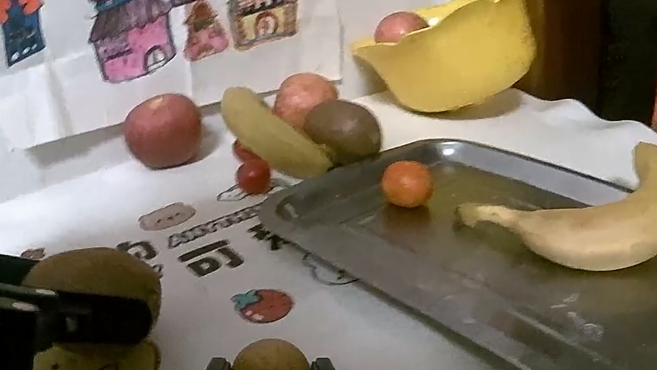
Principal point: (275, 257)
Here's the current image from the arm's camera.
Q1. In metres, what is the displacement from the camera's optical center to the banana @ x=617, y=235? Use the axes x right, y up, z backward.
A1. (0.176, 0.010, -0.201)

Q2. Determine the vector, in metres, from the camera's origin to the kiwi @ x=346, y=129, with components along x right, y up, z backward.
A2. (0.055, 0.091, -0.344)

